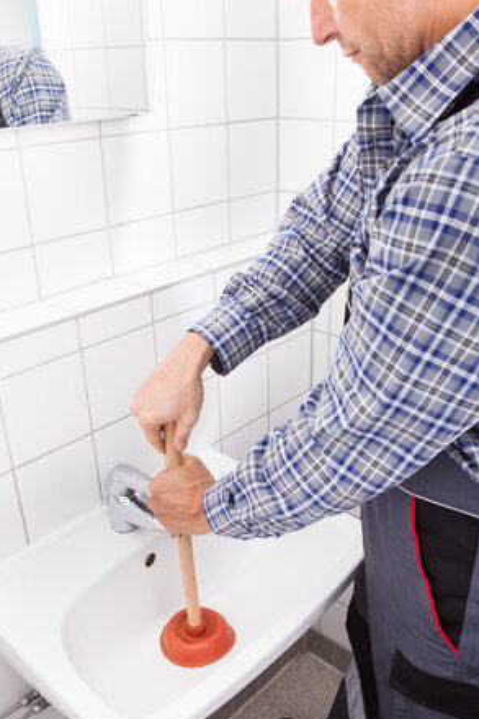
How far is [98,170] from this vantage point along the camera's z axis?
117 cm

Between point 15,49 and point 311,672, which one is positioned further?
point 311,672

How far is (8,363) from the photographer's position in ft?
3.40

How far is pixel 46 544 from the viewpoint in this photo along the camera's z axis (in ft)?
3.85

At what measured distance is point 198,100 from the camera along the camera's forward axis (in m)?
1.31

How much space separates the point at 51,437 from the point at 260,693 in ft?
3.65

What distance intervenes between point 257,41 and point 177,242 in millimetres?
448

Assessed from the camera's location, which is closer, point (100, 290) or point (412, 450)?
point (412, 450)

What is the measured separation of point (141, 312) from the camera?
1202mm

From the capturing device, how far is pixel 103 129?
1.16 metres

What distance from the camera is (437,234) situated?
2.04 feet

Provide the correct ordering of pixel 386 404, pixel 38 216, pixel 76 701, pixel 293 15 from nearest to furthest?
pixel 386 404, pixel 76 701, pixel 38 216, pixel 293 15

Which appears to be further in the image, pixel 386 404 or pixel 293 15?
pixel 293 15

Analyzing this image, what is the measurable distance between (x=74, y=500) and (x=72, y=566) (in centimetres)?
12

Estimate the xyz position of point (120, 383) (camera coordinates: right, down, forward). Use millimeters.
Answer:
(-217, 43, 1215)

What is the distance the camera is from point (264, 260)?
1081mm

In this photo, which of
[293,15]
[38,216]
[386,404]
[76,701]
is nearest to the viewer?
[386,404]

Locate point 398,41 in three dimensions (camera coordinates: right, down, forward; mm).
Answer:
(168, -337, 713)

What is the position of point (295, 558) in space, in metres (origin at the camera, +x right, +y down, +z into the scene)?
(0.10, 0.36, 1.21)

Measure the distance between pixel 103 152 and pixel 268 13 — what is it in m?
0.51

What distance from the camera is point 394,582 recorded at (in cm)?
91

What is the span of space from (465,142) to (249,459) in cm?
44

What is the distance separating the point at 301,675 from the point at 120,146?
58.7 inches
